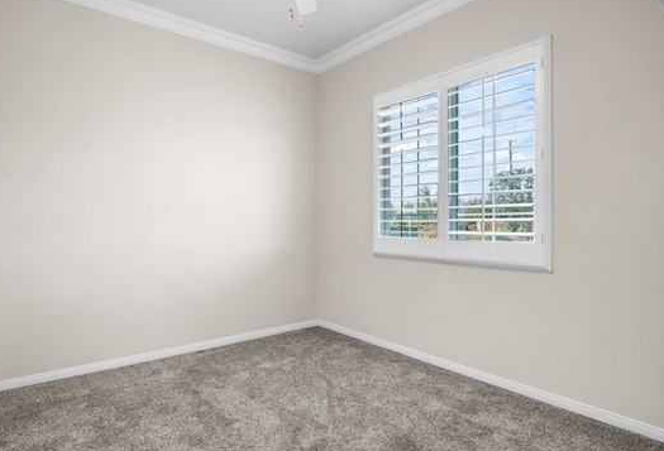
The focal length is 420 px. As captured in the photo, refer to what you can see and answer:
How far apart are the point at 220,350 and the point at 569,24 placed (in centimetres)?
327

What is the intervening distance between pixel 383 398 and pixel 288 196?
2123 millimetres

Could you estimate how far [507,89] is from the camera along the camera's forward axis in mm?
2684

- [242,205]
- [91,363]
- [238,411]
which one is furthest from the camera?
[242,205]

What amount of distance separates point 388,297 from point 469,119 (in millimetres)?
1524

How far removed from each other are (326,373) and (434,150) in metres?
1.78

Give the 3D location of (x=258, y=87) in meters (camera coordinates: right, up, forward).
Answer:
(-0.68, 1.26, 3.79)

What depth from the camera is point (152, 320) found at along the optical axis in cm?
316

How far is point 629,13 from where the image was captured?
7.25ft

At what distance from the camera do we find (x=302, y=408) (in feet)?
7.83

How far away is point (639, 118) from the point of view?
2187mm

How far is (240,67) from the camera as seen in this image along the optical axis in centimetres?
365

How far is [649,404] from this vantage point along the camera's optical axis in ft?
7.11

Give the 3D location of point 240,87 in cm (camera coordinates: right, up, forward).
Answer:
(-81, 122, 366)

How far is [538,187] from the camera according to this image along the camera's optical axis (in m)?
2.53

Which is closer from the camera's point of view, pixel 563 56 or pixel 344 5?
pixel 563 56

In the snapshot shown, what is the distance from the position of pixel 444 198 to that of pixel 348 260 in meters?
1.20

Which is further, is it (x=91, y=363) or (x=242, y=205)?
(x=242, y=205)

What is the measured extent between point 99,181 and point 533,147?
2877 millimetres

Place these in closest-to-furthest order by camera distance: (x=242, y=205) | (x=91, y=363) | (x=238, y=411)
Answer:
(x=238, y=411)
(x=91, y=363)
(x=242, y=205)

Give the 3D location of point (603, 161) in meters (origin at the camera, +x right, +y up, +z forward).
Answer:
(1.44, 0.34, 2.31)

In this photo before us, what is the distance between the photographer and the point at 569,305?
244 centimetres

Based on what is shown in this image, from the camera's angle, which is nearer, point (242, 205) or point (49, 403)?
point (49, 403)
